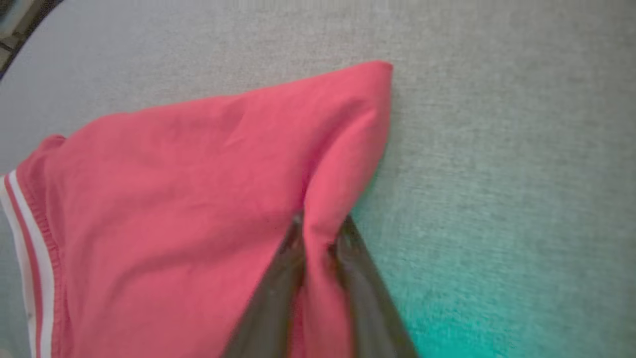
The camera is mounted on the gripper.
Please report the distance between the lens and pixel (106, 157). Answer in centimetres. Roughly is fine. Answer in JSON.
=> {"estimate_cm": 12}
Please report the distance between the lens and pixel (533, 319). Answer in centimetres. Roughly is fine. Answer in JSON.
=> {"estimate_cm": 8}
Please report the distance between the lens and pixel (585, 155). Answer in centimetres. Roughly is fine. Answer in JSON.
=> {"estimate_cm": 8}
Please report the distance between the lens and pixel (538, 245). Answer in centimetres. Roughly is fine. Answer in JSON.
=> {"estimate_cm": 8}
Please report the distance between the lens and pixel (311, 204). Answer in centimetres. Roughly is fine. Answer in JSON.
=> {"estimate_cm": 9}
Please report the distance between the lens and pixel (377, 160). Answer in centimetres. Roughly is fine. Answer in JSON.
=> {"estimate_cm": 10}
